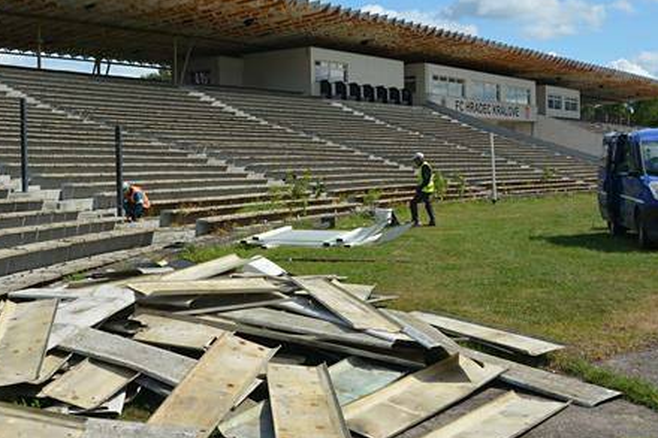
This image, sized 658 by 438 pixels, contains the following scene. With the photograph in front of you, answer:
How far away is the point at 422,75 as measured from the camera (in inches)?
1903

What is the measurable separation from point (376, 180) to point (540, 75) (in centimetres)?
3503

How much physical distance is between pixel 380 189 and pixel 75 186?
12311 millimetres

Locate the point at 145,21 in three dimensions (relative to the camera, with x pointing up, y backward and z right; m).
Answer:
(7.93, -32.64, -7.34)

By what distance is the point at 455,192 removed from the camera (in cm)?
2769

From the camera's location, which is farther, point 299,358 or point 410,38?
point 410,38

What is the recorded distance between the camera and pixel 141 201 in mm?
14168

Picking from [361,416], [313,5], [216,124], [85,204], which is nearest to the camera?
[361,416]

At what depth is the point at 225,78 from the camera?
4174 cm

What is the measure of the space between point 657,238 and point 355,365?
321 inches

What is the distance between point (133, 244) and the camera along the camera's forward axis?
12342 mm

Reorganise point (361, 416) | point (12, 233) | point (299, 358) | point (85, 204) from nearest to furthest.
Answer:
point (361, 416) → point (299, 358) → point (12, 233) → point (85, 204)

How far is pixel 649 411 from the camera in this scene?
17.9 ft

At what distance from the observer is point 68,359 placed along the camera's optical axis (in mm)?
5557

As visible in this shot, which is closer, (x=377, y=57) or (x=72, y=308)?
(x=72, y=308)

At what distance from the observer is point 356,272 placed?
10.5 m

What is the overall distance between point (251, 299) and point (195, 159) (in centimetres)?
1486

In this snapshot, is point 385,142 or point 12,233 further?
point 385,142

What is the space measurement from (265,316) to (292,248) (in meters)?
6.28

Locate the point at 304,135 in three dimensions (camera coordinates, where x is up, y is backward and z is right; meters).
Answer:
(3.07, -30.49, -0.92)

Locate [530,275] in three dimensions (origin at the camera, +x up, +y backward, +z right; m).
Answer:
(-0.67, -10.20, 2.36)

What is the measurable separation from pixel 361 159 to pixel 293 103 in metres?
7.21

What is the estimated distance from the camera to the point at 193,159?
21.6 meters
